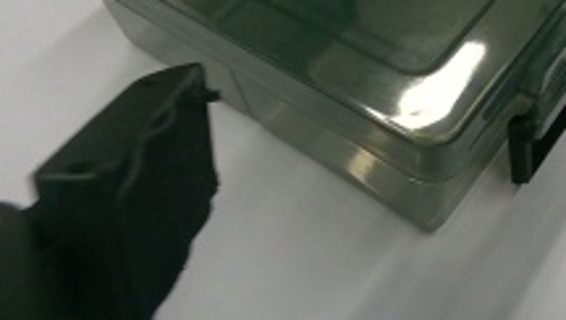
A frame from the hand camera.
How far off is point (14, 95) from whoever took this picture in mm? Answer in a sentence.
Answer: Its depth is about 201 mm.
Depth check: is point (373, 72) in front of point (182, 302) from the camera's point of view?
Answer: Yes
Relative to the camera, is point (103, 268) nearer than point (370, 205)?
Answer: Yes
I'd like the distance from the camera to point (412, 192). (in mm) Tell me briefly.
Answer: 131 mm or so.
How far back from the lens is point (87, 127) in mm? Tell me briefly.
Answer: About 87 mm.
